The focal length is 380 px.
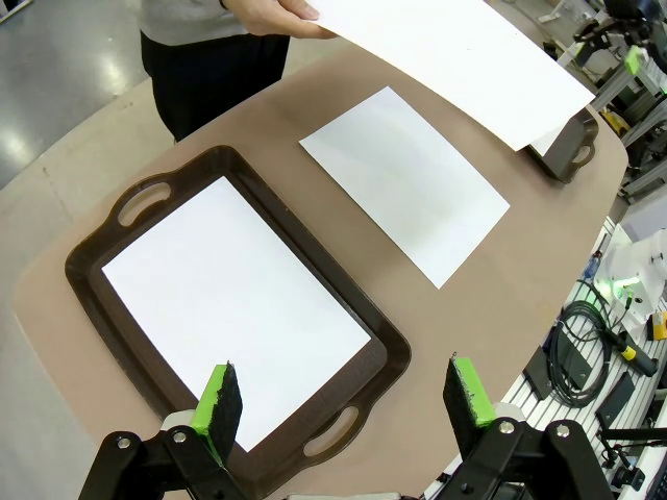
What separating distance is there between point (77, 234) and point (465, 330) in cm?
56.4

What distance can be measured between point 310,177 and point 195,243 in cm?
18.6

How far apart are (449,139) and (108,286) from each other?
57.2 cm

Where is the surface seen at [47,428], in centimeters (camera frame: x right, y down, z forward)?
(-109.7, 66.5, 103.2)

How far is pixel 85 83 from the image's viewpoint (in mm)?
1458

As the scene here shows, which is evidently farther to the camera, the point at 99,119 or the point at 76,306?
the point at 99,119

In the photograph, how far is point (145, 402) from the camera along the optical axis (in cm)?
40.1

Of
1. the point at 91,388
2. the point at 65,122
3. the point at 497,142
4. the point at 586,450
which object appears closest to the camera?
the point at 586,450

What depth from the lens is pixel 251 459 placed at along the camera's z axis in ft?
1.317

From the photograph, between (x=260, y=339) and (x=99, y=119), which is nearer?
(x=260, y=339)

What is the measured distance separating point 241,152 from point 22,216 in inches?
55.44

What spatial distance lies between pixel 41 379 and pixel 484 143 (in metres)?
1.620

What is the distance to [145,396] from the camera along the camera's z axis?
383mm

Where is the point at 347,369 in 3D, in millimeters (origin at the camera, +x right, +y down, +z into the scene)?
(18, 142, 457)

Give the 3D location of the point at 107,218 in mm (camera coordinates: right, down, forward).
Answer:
(-296, -49, 432)

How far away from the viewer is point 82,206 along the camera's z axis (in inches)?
51.08

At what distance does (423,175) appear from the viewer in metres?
0.569

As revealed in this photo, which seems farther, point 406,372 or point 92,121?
point 92,121

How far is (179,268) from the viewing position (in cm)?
45.3

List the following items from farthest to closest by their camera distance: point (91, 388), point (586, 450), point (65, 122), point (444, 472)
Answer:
point (65, 122)
point (444, 472)
point (91, 388)
point (586, 450)

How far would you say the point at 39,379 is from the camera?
3.544ft

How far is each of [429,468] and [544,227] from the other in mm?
438

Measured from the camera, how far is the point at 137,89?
1497 millimetres
